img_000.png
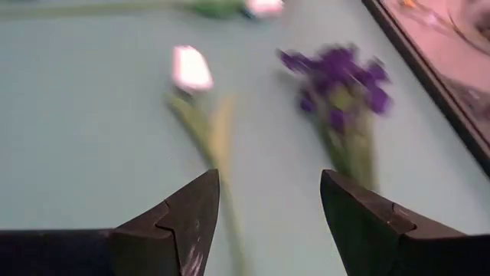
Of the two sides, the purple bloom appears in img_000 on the right.
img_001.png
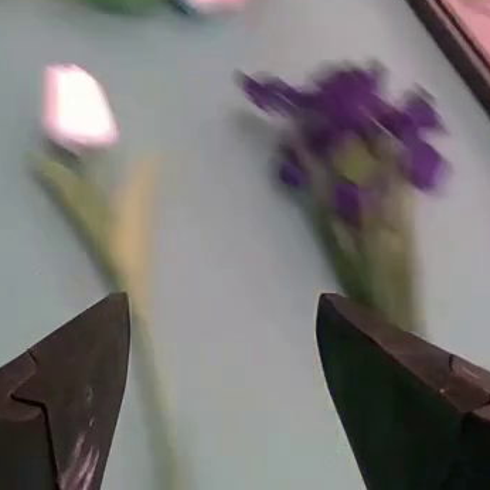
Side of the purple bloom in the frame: right.
